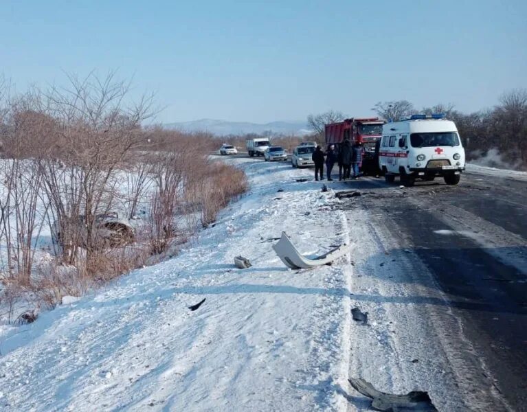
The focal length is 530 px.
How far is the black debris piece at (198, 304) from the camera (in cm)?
717.6
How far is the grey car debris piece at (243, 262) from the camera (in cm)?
895.3
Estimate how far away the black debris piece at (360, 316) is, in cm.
630.1
